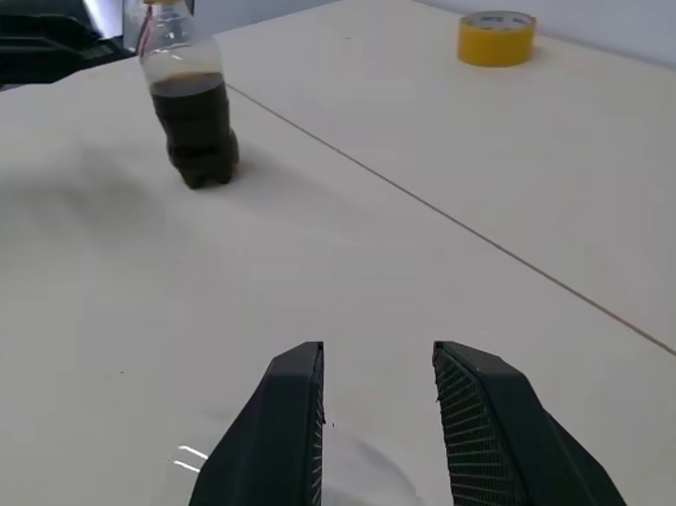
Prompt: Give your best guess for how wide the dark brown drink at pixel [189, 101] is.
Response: The breadth of the dark brown drink at pixel [189, 101] is about 49 millimetres.

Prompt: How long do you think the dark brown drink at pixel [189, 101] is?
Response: The longest side of the dark brown drink at pixel [189, 101] is approximately 84 millimetres.

